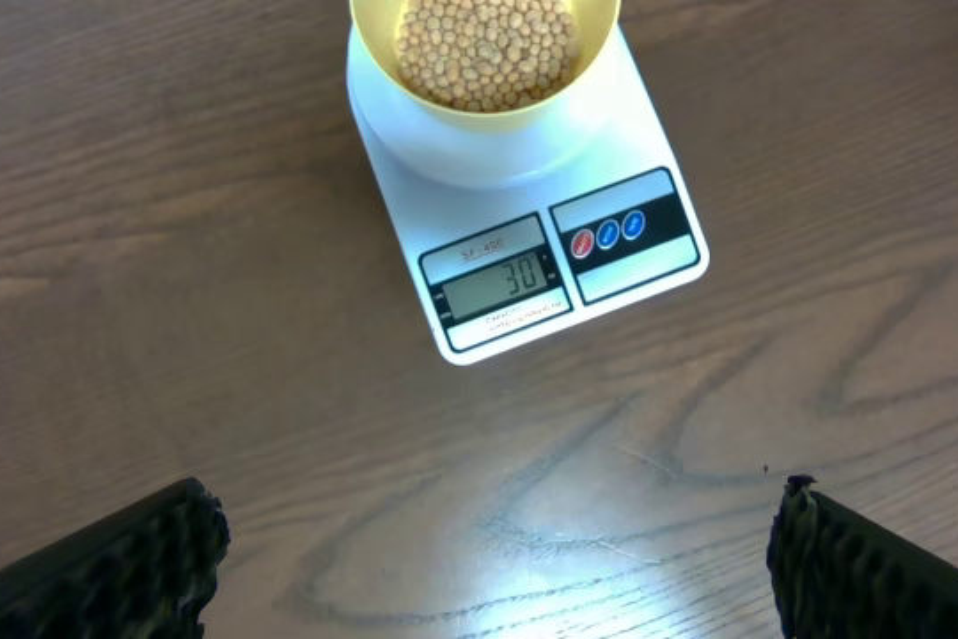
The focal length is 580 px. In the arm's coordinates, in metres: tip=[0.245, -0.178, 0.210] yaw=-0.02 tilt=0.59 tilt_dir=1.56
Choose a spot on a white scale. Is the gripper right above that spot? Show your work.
White scale: pixel (543, 213)
Spot straight below the gripper: (500, 437)
Error right in the picture ≈ 0.022 m
Error up in the picture ≈ 0.117 m
Picture right, in the arm's axes = (cos(yaw), sin(yaw)) = (cos(-0.02), sin(-0.02)) = (1.000, -0.020)
Picture up, in the arm's axes = (-sin(yaw), cos(yaw)) = (0.020, 1.000)
Move = error right × picture right + error up × picture up = 0.022 × (1.000, -0.020) + 0.117 × (0.020, 1.000) = (0.024, 0.117) m
Goal = tip + move = (0.245, -0.178) + (0.024, 0.117) = (0.269, -0.061) m
Distance to move = √(0.024² + 0.117²) = 0.119 m
Lined up (within 0.02 m)? 0.119 ≥ 0.02, so no
